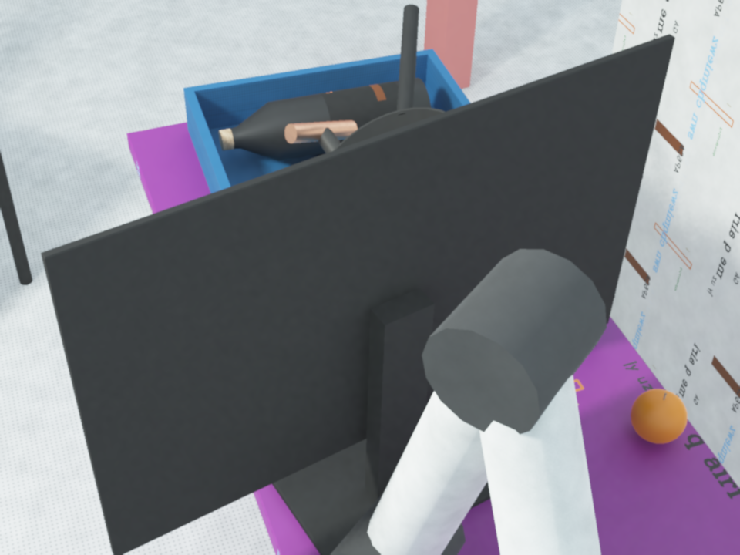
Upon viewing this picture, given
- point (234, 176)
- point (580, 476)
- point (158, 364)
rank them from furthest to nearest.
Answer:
point (234, 176) → point (158, 364) → point (580, 476)

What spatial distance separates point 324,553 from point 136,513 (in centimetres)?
21.9

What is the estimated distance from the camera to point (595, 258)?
119.1 cm

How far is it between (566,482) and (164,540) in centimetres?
130.6

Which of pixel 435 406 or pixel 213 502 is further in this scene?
pixel 213 502

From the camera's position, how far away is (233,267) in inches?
35.37

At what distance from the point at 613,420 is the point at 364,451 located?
0.297 metres

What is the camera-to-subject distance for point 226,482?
1068mm

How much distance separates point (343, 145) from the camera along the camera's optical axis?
1481 mm

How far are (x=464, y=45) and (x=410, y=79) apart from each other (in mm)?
1467

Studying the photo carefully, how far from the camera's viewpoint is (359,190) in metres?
0.925

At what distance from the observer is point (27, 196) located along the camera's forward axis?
261.0cm

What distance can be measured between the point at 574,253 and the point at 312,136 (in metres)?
0.493

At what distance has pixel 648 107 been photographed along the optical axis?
3.541ft

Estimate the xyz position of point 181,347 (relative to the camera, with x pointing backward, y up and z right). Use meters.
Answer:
(-0.921, -0.058, -0.157)

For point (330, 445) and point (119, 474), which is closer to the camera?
point (119, 474)

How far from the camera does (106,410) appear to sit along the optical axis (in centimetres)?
91.7

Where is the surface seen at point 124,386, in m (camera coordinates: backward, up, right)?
(-0.912, -0.090, -0.202)

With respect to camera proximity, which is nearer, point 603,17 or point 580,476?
point 580,476

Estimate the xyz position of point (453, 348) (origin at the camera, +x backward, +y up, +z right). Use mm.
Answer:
(-733, -47, 55)

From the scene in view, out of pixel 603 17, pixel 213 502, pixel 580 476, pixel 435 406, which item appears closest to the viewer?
pixel 580 476

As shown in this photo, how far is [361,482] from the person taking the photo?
1.213 meters
